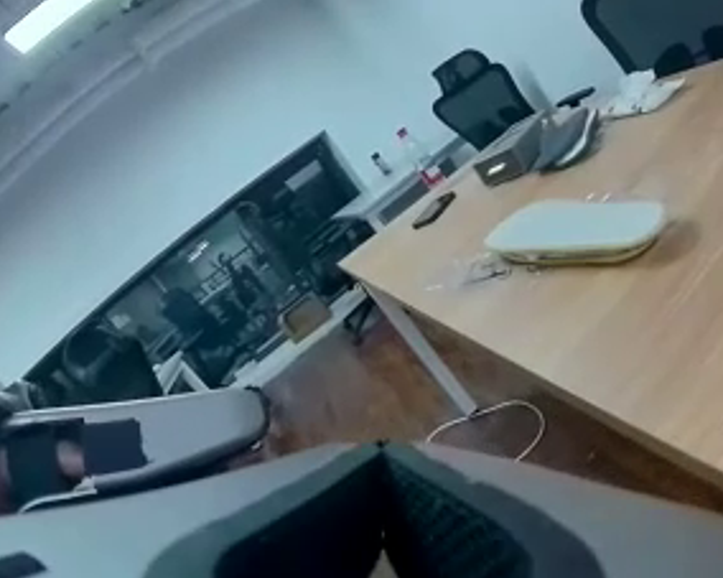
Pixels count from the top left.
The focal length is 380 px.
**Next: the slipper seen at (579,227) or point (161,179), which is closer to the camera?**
It's the slipper seen at (579,227).

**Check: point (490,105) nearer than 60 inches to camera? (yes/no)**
no

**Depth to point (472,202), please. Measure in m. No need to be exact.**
Close to 0.85 meters.

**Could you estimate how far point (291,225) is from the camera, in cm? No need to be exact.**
I'd say 317 centimeters.

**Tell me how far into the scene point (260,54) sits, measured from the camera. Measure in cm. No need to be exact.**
277 centimeters from the camera.

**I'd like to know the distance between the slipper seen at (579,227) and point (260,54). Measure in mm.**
Around 3193 millimeters.

